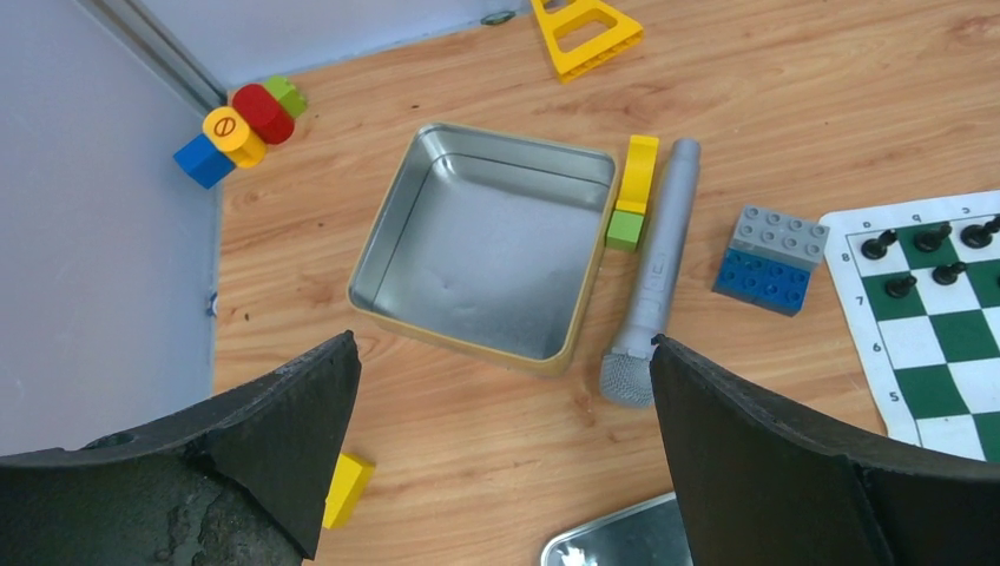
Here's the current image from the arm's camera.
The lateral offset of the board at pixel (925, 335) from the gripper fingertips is 31.2 cm right.
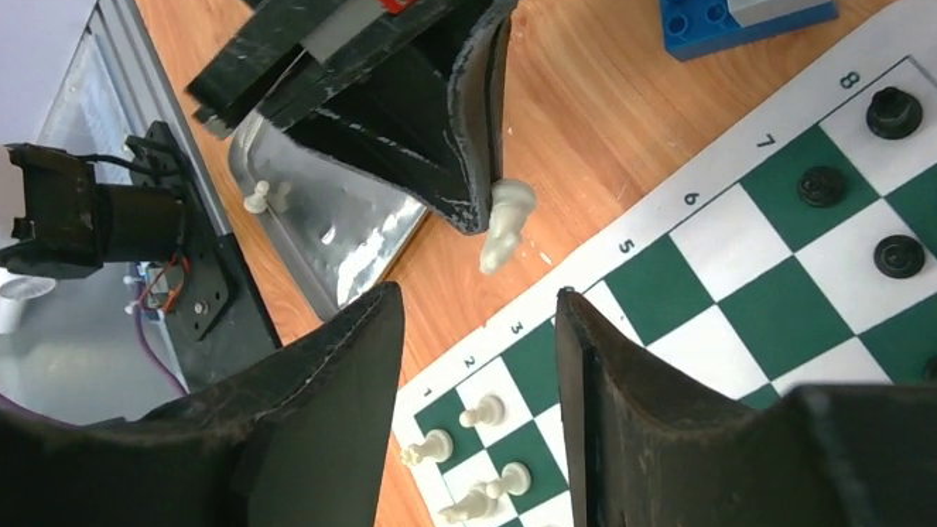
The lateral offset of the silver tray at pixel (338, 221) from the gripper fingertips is 10.2 cm left.
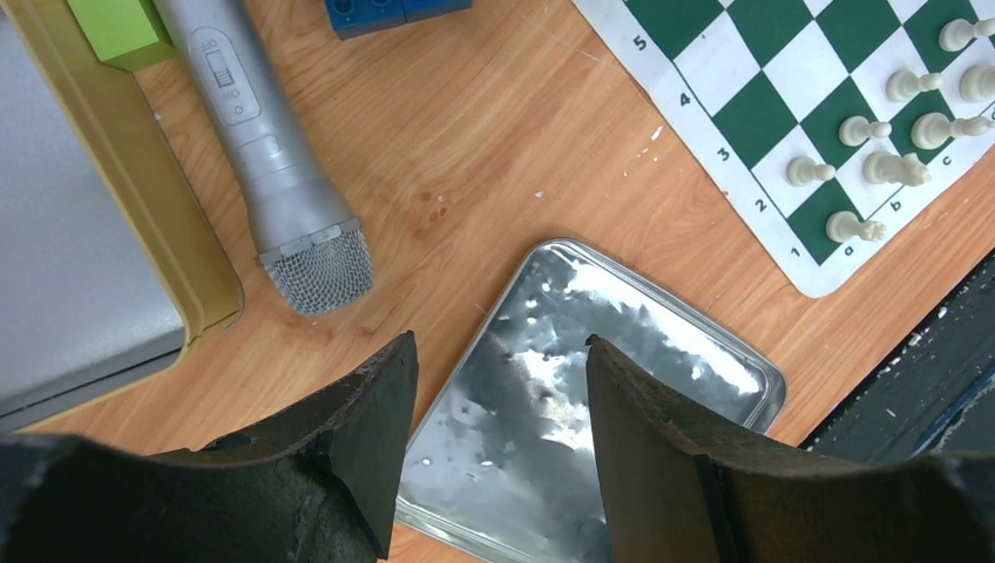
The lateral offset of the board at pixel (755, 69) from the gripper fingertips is 13.1 cm right.
